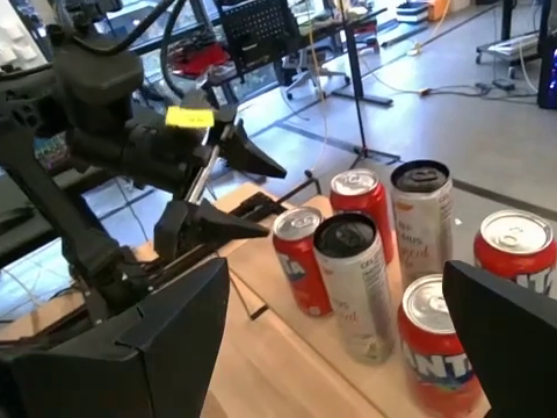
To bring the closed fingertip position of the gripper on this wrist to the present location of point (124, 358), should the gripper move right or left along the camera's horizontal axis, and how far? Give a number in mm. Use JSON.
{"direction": "left", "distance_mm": 43}

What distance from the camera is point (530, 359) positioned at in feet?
0.223

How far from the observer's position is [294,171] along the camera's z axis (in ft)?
9.083

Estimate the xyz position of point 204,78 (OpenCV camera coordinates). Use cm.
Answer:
(-46.5, -83.6, 244.6)

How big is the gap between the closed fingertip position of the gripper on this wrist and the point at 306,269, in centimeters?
28.8

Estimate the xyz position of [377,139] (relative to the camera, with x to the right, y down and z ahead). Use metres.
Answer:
(0.768, -0.530, 2.833)

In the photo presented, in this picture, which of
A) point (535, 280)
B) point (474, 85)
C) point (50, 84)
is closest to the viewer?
point (535, 280)

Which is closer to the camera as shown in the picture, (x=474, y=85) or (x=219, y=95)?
(x=474, y=85)

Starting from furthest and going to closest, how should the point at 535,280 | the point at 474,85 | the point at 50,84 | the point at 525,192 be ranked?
the point at 474,85
the point at 525,192
the point at 50,84
the point at 535,280

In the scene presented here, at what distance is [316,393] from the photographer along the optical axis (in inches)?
20.56

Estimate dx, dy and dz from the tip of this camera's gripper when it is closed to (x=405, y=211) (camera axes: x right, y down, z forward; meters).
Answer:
(0.099, -0.016, 0.234)

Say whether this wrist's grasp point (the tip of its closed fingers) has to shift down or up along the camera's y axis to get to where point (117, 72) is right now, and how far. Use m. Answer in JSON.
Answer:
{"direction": "up", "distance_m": 0.129}

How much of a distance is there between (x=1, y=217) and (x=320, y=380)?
1.004 metres

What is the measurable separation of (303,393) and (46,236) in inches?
33.25

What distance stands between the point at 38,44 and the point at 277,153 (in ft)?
6.585

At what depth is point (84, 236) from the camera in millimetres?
677

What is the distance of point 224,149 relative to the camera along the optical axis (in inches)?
16.81

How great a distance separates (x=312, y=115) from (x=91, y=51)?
331.6 centimetres

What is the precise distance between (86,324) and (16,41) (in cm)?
305.7

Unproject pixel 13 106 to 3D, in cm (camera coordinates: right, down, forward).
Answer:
(-25.1, -9.8, 37.6)

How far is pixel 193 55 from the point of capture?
259.0 cm

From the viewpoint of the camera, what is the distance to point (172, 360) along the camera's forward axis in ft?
0.236

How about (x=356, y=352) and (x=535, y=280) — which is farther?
(x=356, y=352)

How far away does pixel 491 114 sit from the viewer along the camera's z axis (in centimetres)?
266.6

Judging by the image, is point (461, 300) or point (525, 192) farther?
point (525, 192)

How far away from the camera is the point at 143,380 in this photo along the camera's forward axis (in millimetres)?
62

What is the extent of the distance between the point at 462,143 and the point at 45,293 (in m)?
2.834
